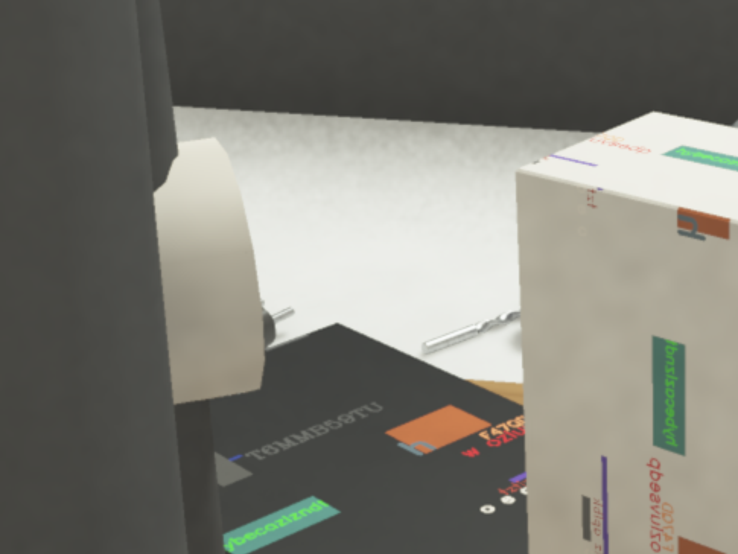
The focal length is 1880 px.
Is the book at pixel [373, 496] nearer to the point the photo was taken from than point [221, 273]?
No
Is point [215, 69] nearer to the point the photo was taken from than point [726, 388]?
No
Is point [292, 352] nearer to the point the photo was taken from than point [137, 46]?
No
